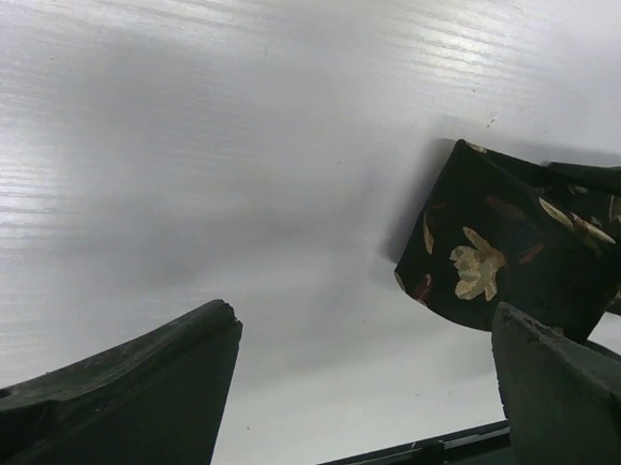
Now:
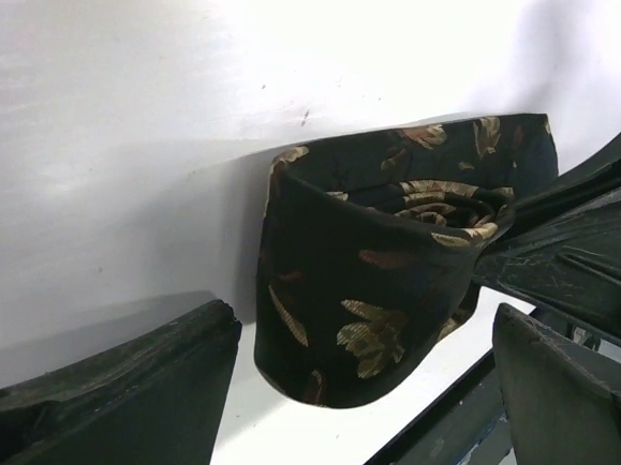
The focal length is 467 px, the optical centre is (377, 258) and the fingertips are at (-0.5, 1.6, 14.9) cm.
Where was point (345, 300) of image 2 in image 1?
[465, 227]
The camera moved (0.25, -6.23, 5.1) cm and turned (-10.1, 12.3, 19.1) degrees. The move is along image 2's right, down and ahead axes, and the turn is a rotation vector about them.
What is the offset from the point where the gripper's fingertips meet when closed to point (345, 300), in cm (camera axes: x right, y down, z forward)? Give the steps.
Match in image 1: (465, 227)
Lens distortion: small
Without the rotation = (465, 227) rotated by (10.1, -12.3, -19.1) degrees = (337, 134)
Shift in y = 134 - 300 = -166 px
Pixels from centre = 134 - 258 = -124 px
Depth = (focal length · move down - pixels from centre · move ahead) / shift = (467 · (-6.23) - (-124) · 5.1) / (-166) = (-2909.41 - (-632.4)) / (-166) = -2277.01 / (-166) = 13.7 cm
Right of the camera = (x - centre x) · depth / focal length = (345 - 377) · 13.7 / 467 = -0.9 cm
Down from the camera = (y - centre y) · depth / focal length = (300 - 258) · 13.7 / 467 = 1.2 cm
From the fingertips = (right, down, depth) - fingertips = (-0.9, 1.2, 13.7) - (-0.5, 1.6, 14.9) = (-0.4, -0.4, -1.2) cm
If I closed now, would that point be between the fingertips? maybe
